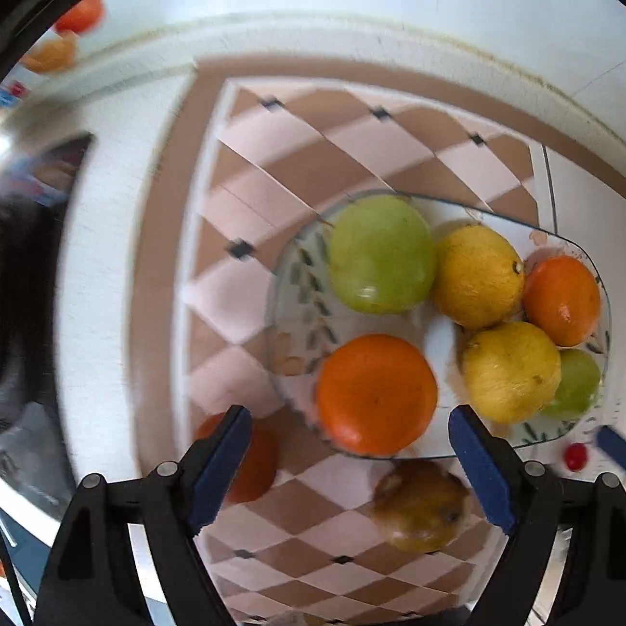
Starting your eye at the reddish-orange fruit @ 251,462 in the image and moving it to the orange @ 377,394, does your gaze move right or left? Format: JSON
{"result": "right"}
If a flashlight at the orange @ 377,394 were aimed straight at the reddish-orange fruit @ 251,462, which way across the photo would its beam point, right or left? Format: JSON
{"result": "left"}
